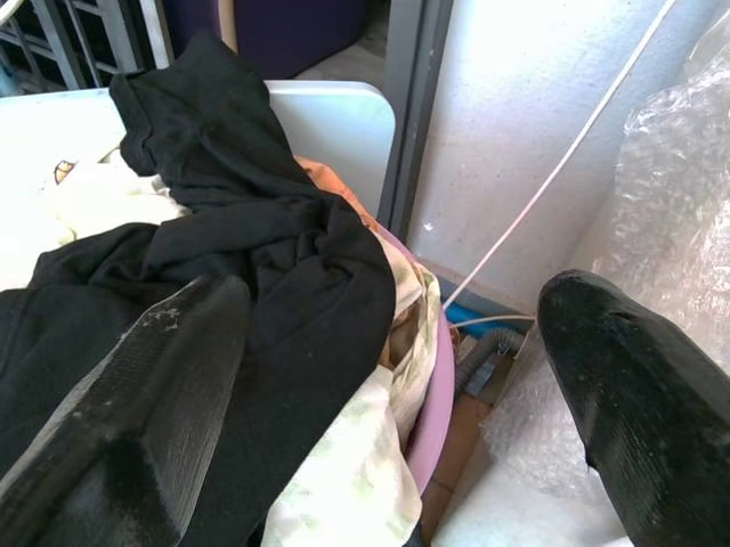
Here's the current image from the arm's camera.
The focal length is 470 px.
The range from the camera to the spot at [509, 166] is 0.808 metres.
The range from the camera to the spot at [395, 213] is 0.907 metres.
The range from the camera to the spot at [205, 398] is 0.077 metres.
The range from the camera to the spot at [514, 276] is 0.917 metres.
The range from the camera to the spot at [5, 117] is 0.341 metres.
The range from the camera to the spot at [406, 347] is 0.290 metres.
